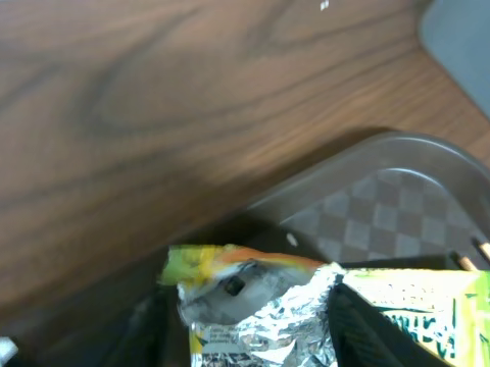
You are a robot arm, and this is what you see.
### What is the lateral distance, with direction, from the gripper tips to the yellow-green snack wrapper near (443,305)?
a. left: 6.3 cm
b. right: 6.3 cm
b. right: 6.3 cm

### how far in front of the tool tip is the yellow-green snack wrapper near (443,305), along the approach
0.7 cm

